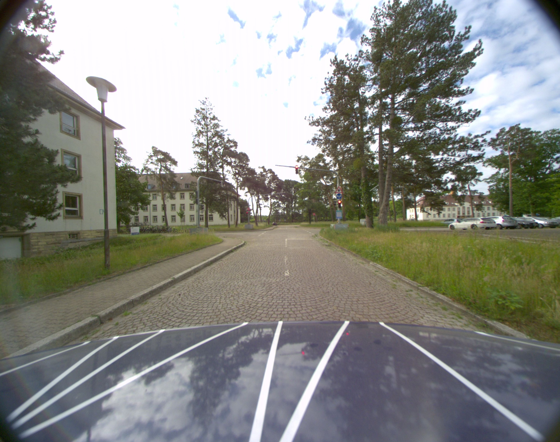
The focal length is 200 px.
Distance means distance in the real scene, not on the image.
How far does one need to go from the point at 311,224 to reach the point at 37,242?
42391 millimetres

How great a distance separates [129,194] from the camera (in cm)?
3033

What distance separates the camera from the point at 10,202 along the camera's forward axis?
25.3 feet

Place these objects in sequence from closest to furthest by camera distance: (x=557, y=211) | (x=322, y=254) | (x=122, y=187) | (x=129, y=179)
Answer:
1. (x=322, y=254)
2. (x=557, y=211)
3. (x=122, y=187)
4. (x=129, y=179)

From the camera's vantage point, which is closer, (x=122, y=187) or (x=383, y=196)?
(x=383, y=196)

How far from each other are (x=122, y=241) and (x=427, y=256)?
24.1m

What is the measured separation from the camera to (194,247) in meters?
11.1

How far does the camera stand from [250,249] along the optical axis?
12083 mm

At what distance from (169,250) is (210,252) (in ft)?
6.15

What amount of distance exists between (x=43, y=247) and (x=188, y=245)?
1290 centimetres

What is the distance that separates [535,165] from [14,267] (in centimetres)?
9774

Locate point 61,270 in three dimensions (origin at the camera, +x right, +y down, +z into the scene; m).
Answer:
(-6.23, 1.33, 5.59)

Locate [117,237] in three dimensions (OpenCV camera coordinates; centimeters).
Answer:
(-1725, 148, 2072)

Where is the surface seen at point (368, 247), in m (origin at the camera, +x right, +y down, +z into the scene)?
(3.81, 1.07, 8.53)

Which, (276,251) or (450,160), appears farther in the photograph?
(450,160)

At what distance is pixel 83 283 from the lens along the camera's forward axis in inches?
193

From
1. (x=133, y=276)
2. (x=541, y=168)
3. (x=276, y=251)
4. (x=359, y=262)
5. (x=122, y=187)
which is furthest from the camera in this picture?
(x=541, y=168)

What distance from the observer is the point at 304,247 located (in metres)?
12.0

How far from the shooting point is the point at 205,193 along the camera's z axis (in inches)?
1314

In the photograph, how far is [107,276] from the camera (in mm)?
5506

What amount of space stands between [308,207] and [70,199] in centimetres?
3909

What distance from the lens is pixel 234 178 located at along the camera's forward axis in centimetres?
4489

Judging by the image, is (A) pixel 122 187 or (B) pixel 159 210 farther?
(B) pixel 159 210
